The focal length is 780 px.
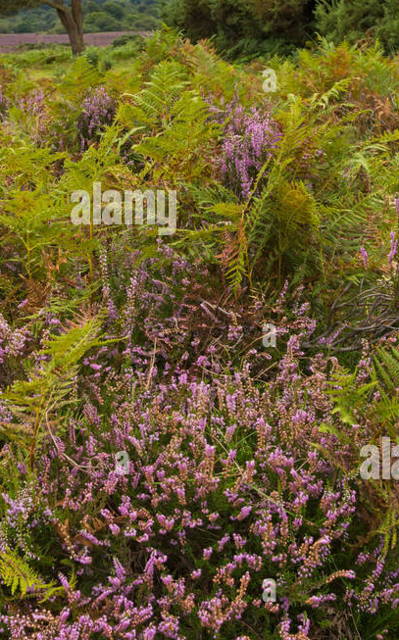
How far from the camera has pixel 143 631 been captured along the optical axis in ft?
7.59

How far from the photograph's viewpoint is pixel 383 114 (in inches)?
240

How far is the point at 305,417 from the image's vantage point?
8.96ft

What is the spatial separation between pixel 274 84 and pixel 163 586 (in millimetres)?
4554

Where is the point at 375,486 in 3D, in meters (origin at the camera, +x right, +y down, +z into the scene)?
(0.55, 0.52, 2.58)

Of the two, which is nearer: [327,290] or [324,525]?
[324,525]

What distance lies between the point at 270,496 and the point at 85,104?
396 cm

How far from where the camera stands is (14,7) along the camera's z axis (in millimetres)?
28239

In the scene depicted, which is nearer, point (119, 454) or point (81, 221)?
point (119, 454)

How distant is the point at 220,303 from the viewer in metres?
3.30

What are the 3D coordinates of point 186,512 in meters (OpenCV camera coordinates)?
(-0.04, 0.59, 2.46)

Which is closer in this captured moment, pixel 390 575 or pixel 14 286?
pixel 390 575

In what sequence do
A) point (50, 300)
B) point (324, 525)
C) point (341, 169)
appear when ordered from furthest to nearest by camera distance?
point (341, 169) → point (50, 300) → point (324, 525)

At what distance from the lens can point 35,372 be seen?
2582 mm

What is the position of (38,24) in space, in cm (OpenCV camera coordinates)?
(-784, -1451, 3643)

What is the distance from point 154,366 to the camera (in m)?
3.10

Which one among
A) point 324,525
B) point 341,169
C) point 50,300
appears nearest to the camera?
point 324,525

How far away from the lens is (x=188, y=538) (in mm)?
2585

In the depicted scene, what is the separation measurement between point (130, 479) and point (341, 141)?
2096 millimetres

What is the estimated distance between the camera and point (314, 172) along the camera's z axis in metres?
3.78

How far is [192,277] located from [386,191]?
1.15m

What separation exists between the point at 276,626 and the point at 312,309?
4.56 ft

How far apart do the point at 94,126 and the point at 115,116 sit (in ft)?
0.80
